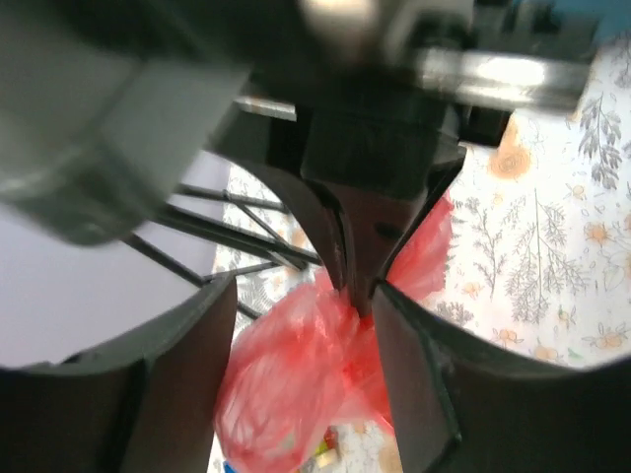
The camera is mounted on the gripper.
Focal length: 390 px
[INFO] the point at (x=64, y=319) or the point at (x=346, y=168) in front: the point at (x=346, y=168)
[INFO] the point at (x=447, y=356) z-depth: 7.6 cm
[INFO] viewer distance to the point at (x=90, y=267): 53.1 cm
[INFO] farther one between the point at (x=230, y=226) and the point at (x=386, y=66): the point at (x=230, y=226)
